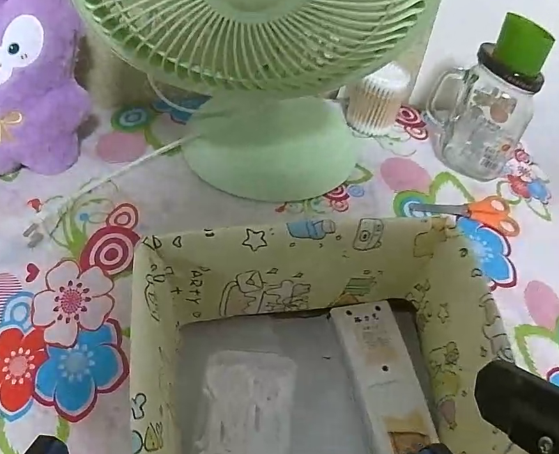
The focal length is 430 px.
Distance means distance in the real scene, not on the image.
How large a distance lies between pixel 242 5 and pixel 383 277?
185mm

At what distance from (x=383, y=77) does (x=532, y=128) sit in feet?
1.10

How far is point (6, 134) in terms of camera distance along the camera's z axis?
0.33 meters

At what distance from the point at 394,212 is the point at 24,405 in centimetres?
34.8

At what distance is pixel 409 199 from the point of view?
0.40m

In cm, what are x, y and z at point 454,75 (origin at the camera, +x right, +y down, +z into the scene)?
(18.1, -16.4, 40.0)

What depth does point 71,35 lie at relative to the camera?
0.33m

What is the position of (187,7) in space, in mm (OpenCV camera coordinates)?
(-45, -121, 206)

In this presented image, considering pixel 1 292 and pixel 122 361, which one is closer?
pixel 122 361

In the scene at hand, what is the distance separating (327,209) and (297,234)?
150 mm

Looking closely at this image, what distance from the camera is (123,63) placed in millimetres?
423

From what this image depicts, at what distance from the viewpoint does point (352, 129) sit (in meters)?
0.47

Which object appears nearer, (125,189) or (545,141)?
(125,189)

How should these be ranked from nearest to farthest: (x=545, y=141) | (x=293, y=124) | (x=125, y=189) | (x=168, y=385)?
1. (x=168, y=385)
2. (x=125, y=189)
3. (x=293, y=124)
4. (x=545, y=141)

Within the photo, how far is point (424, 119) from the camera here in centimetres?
50.7

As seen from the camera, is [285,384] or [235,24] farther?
[285,384]

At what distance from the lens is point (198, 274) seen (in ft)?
0.79

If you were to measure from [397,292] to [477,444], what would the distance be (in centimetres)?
12.0

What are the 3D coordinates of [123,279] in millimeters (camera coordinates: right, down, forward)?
(-120, 38, 313)

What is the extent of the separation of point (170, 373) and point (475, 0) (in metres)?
0.51

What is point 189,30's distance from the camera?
22.2 cm

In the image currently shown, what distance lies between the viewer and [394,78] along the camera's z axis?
0.42 m

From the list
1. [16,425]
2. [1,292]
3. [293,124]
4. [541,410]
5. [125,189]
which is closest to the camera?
[541,410]
